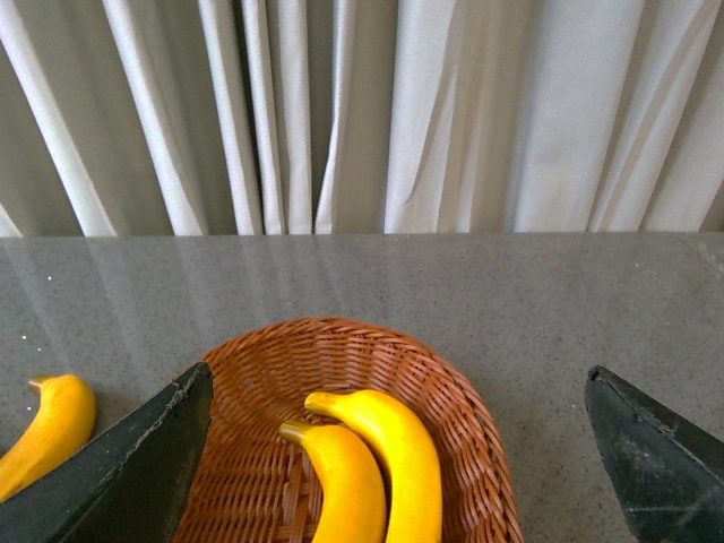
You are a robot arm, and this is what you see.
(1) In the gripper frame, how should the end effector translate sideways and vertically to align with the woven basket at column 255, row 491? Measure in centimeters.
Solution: left 8 centimeters; down 21 centimeters
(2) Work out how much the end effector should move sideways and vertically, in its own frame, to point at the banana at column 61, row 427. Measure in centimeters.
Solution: left 24 centimeters; down 20 centimeters
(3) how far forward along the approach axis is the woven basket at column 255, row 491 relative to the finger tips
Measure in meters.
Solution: about 0.12 meters
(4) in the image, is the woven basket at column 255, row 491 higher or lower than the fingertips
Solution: lower
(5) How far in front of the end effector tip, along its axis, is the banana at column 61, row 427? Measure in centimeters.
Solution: about 16 centimeters
